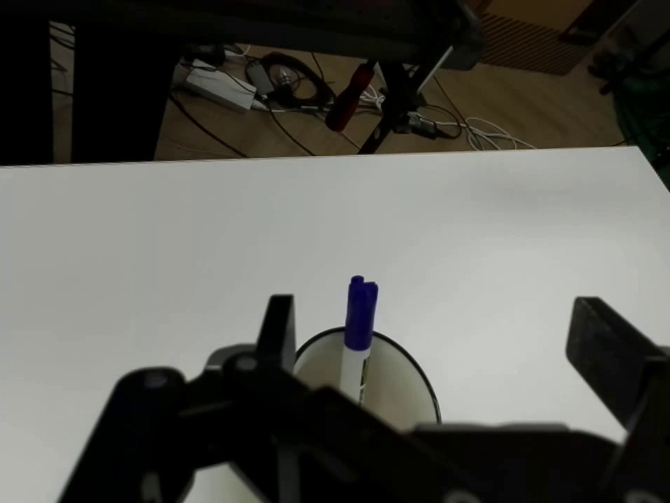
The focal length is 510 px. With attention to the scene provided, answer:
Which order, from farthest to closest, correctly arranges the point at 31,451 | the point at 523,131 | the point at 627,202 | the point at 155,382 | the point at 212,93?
the point at 523,131, the point at 212,93, the point at 627,202, the point at 31,451, the point at 155,382

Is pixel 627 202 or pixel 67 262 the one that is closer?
pixel 67 262

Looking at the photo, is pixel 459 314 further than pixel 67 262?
Yes

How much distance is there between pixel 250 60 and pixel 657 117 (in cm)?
205.3

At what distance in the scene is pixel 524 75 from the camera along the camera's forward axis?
2.363m

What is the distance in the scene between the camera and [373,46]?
0.471 m

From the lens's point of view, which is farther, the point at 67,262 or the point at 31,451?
the point at 67,262

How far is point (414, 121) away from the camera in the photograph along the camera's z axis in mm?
1789

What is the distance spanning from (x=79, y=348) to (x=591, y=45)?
263.9cm

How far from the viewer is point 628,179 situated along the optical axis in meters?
0.712

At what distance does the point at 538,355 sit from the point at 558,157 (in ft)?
1.004

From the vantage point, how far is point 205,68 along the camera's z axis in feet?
4.658

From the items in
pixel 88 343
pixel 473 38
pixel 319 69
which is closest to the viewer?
pixel 88 343

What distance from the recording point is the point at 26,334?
298 millimetres

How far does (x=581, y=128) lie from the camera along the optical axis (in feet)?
7.760

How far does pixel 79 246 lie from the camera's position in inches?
13.24

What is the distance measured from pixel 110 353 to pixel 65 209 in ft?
0.346

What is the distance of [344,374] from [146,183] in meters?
0.209

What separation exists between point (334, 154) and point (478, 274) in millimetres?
1117

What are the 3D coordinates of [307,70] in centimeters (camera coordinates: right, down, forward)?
(-8.8, -58.0, 164.9)

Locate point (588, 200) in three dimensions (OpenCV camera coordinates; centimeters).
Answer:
(31.8, -6.4, 63.9)

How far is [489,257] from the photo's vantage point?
0.505 metres

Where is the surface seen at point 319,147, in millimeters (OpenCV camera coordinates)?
(-45, -310, 1532)
